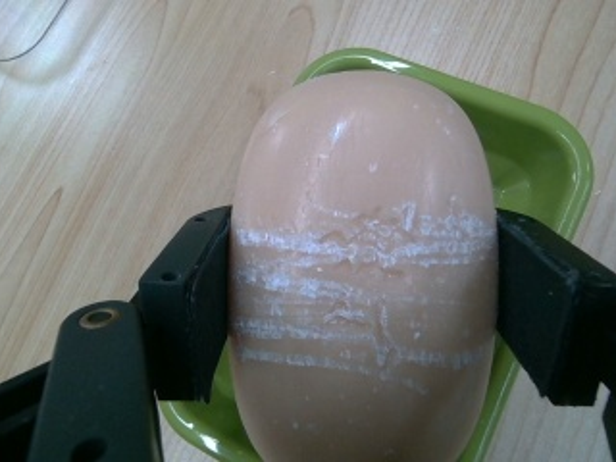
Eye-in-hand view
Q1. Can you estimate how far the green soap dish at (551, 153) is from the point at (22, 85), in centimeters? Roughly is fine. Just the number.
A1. 22

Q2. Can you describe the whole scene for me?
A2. Two black gripper jaws are on either side of a smooth, peach-coloured oval object that looks like a bar of soap, with whitish scuffed lines across its middle. Behind it is a glossy green dish on a light wood-grain surface. Part of a thin dark line shows in the top left corner.

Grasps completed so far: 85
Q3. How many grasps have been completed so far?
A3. So far, 85 grasps have been completed.

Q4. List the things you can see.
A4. Soap bar, green dish, black gripper jaws, wood-grain surface

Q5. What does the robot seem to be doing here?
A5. The gripper seems to be picking up or putting down a bar of soap at a green dish.

